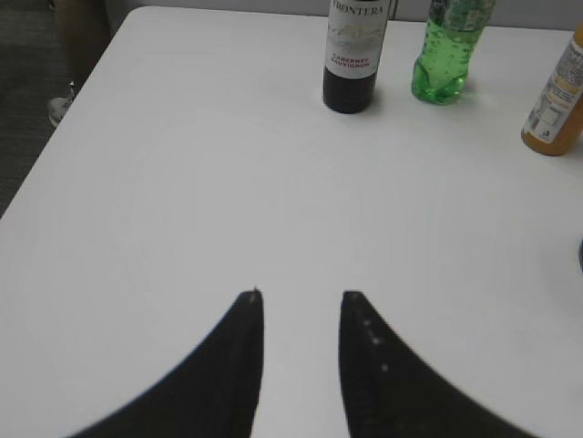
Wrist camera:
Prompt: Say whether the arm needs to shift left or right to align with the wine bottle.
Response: right

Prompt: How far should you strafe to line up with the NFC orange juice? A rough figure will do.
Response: right: 251 millimeters

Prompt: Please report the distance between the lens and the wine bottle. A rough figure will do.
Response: 468 millimeters

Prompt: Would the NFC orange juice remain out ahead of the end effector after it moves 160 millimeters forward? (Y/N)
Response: Y

